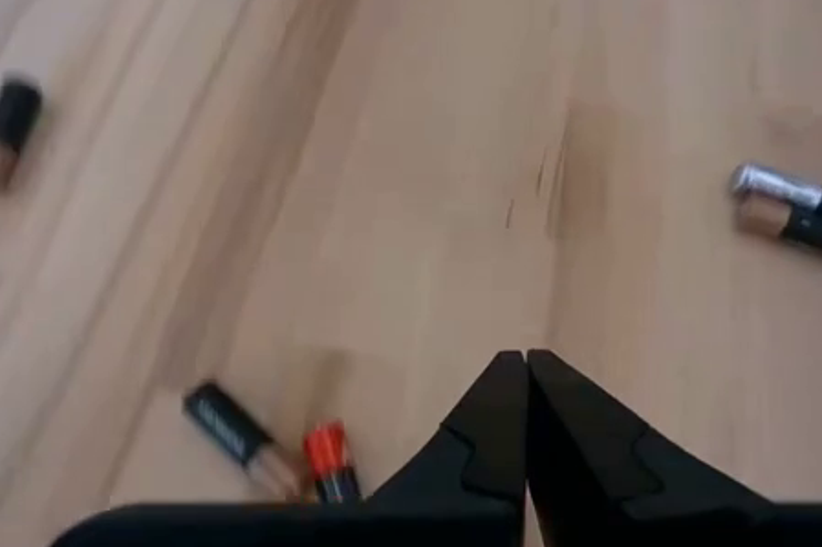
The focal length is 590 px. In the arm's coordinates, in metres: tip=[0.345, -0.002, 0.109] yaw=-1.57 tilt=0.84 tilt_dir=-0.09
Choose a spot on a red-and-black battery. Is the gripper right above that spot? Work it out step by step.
Red-and-black battery: at (324, 443)
Where the gripper would land: (464, 473)
Gap right in the image ≈ -0.047 m
Gap up in the image ≈ 0.006 m
Image right, in the arm's axes = (cos(yaw), sin(yaw)) = (cos(-1.57), sin(-1.57)) = (0.001, -1.000)
Image up, in the arm's axes = (-sin(yaw), cos(yaw)) = (1.000, 0.001)
Move = gap right · image right + gap up · image up = -0.047 · (0.001, -1.000) + 0.006 · (1.000, 0.001) = (0.006, 0.047) m
New position = tip + move = (0.345, -0.002) + (0.006, 0.047) = (0.351, 0.045) m
Length of the move = √(0.006² + 0.047²) = 0.047 m
Lined up (within 0.02 m)? 0.047 ≥ 0.02, so no
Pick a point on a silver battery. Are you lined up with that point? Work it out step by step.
Silver battery: at (757, 178)
Where the gripper would land: (464, 473)
Gap right in the image ≈ 0.122 m
Gap up in the image ≈ 0.119 m
Image right, in the arm's axes = (cos(yaw), sin(yaw)) = (cos(-1.57), sin(-1.57)) = (0.001, -1.000)
Image up, in the arm's axes = (-sin(yaw), cos(yaw)) = (1.000, 0.001)
Move = gap right · image right + gap up · image up = 0.122 · (0.001, -1.000) + 0.119 · (1.000, 0.001) = (0.119, -0.122) m
New position = tip + move = (0.345, -0.002) + (0.119, -0.122) = (0.464, -0.124) m
Length of the move = √(0.119² + (-0.122)²) = 0.170 m
Lined up (within 0.02 m)? 0.170 ≥ 0.02, so no
